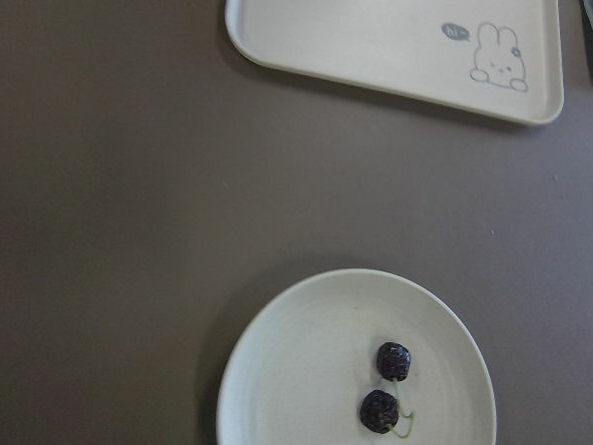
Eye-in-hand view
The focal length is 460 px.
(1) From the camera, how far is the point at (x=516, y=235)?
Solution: about 39.6 cm
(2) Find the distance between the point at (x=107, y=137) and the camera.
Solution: about 32.7 cm
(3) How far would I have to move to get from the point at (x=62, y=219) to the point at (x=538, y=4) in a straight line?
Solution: about 47.2 cm
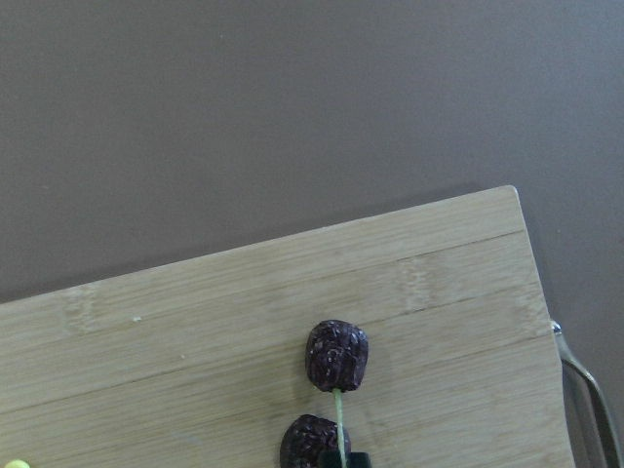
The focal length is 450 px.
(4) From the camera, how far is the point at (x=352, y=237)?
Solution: about 18.5 cm
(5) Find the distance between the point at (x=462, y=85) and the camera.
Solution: about 21.0 cm
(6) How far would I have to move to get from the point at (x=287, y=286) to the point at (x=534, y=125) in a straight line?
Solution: about 13.8 cm
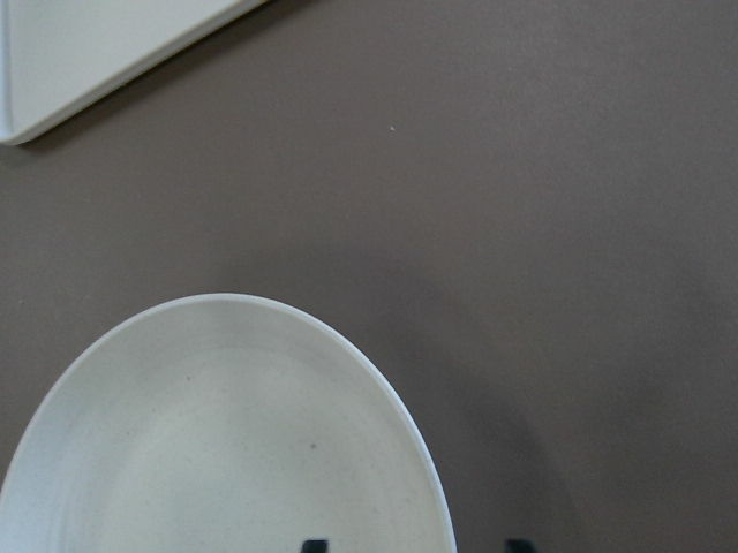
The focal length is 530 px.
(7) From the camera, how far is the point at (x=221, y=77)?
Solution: about 28.9 cm
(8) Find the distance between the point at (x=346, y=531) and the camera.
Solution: about 19.8 cm
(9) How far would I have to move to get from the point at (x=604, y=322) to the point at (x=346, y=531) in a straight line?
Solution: about 12.2 cm
